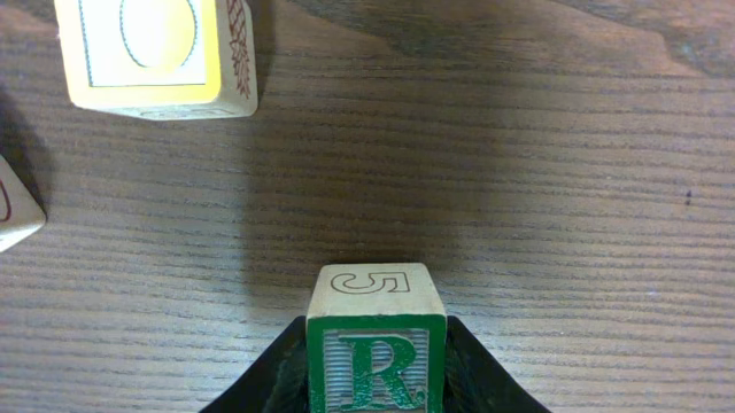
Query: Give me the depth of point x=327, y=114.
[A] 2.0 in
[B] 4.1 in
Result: B
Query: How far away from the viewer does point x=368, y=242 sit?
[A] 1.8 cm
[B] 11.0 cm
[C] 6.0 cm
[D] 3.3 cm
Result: B
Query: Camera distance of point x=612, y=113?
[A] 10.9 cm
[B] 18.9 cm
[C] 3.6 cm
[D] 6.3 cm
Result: A
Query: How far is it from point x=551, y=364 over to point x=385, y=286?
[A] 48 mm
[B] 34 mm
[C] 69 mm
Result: C
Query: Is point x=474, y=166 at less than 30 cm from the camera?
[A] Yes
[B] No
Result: A
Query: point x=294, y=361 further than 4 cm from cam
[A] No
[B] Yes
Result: B
